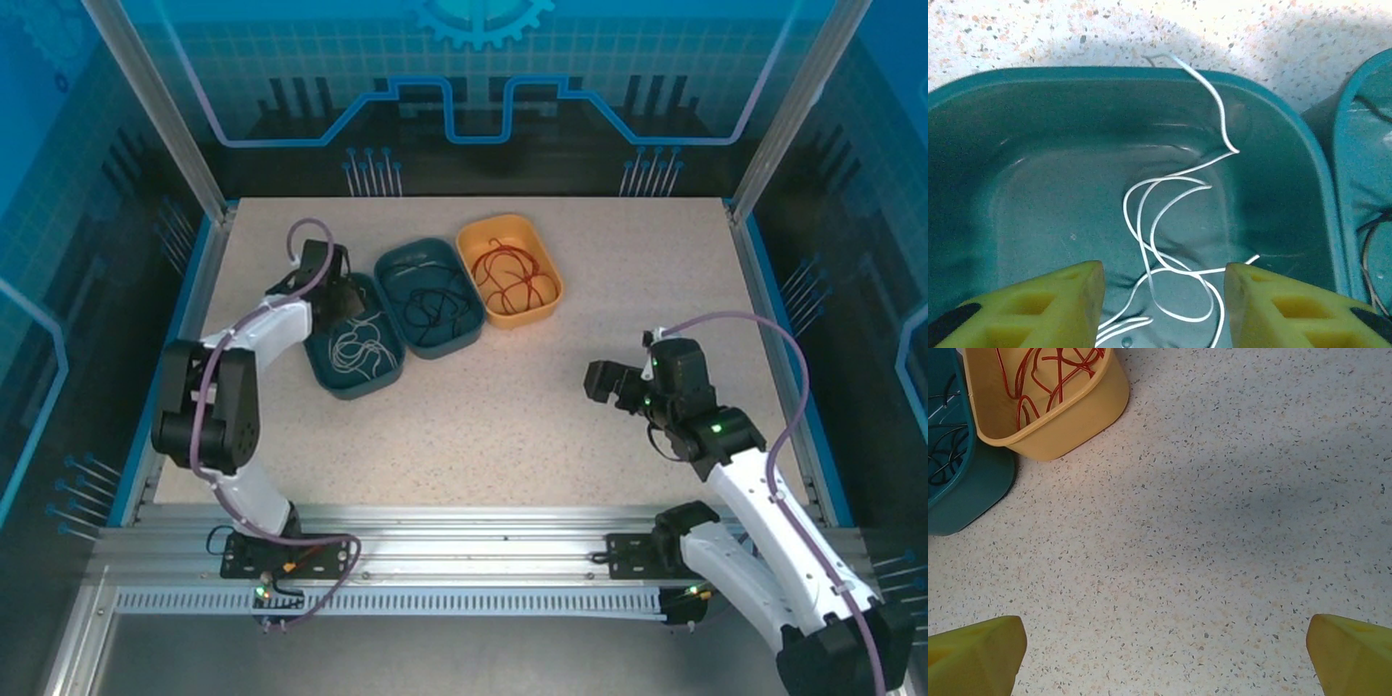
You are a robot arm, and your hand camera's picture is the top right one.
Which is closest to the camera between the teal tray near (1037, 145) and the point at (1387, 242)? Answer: The teal tray near (1037, 145).
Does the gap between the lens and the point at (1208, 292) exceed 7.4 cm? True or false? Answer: True.
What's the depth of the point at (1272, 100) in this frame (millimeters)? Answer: Approx. 112 mm.
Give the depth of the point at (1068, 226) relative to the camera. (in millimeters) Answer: Approx. 149 mm.
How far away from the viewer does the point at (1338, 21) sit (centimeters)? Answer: Approx. 20.7 cm.
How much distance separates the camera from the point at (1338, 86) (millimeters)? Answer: Approx. 201 mm.
